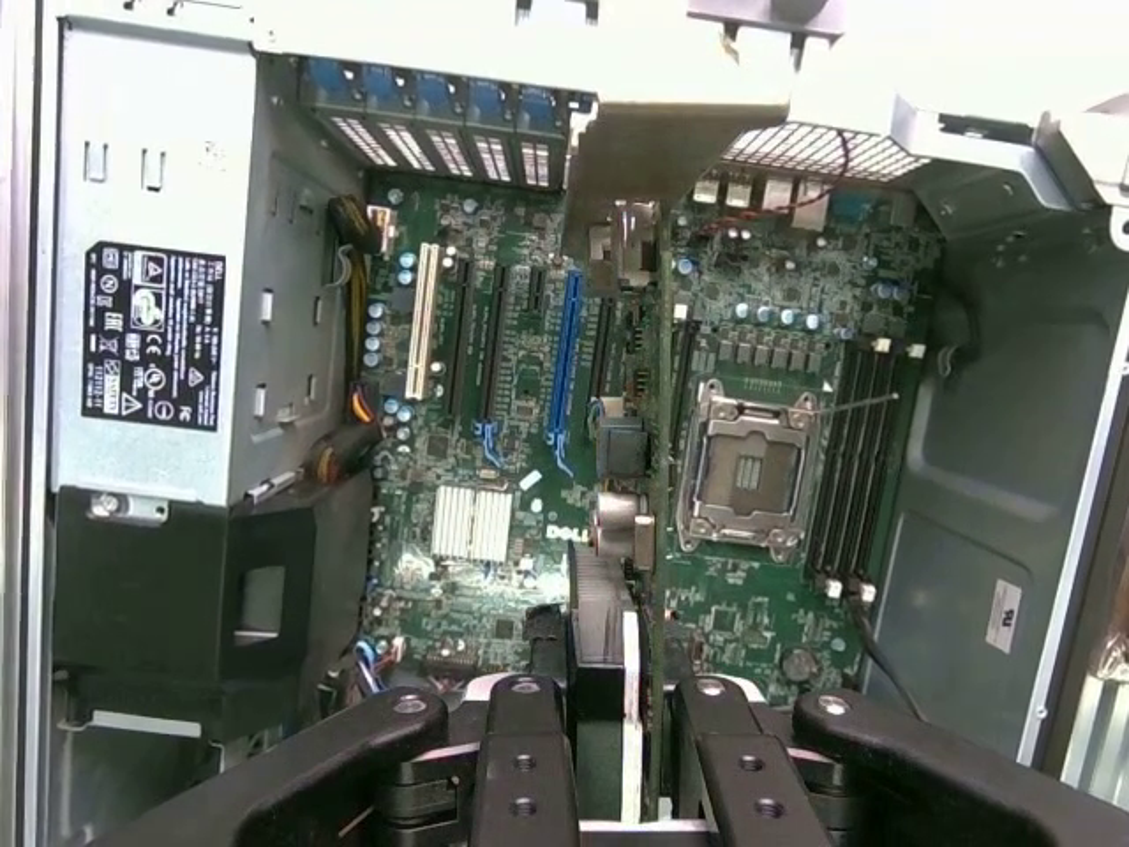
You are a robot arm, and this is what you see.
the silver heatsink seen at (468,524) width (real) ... 2 inches
